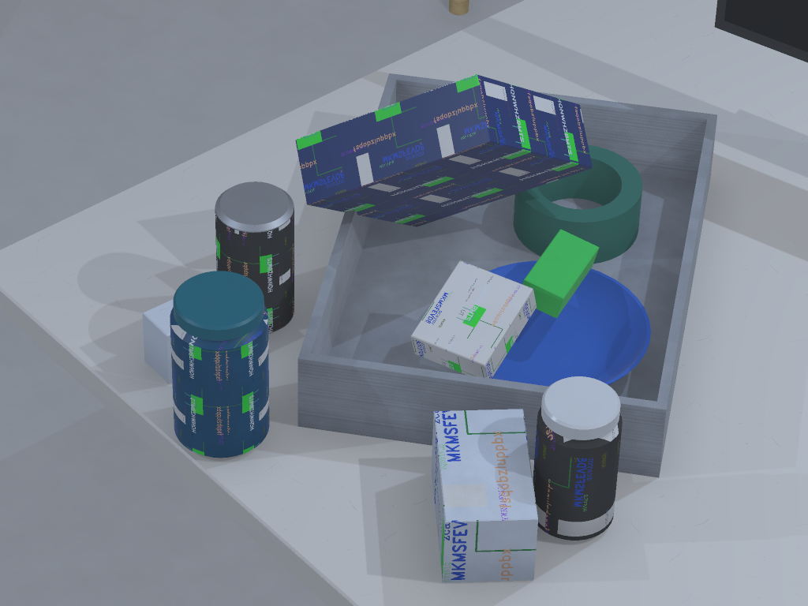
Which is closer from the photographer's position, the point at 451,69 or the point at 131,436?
the point at 451,69

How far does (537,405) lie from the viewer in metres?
2.396

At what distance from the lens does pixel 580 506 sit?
233.2 centimetres

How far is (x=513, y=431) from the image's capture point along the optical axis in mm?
2361

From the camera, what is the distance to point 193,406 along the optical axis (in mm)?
2391

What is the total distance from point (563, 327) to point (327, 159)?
250mm

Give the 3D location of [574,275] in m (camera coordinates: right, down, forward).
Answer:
(0.144, -0.023, 2.513)

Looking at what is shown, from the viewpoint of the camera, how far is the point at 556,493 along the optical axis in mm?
2329

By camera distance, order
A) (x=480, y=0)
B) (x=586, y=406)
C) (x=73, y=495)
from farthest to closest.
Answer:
(x=480, y=0), (x=73, y=495), (x=586, y=406)

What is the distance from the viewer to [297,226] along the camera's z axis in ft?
8.722

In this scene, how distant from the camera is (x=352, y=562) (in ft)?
7.683

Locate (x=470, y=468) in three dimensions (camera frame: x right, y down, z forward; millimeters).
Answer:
(52, 129, 2327)

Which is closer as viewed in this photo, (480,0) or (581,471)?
(581,471)

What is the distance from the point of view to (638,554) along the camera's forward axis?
2355 millimetres

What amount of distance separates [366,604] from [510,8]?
2.692ft

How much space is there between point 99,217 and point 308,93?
139.1 cm

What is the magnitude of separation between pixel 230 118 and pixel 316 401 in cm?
158.8
